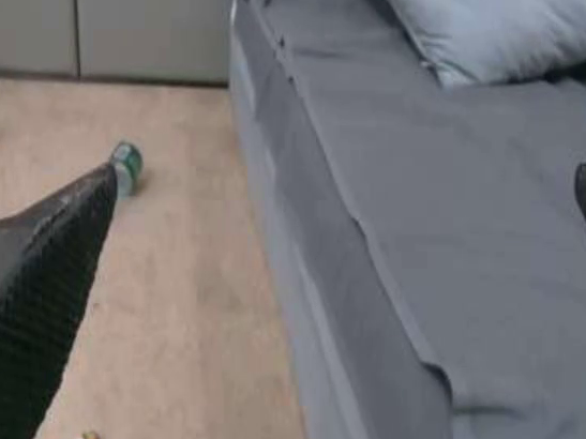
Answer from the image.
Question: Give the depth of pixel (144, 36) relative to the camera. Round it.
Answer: 52 in

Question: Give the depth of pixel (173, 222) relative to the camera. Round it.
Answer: 37 in

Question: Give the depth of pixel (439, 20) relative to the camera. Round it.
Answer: 28 in

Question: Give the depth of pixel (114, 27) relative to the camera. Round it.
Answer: 51 in

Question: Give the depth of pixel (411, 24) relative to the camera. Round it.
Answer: 29 in

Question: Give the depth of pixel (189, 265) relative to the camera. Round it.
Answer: 34 in

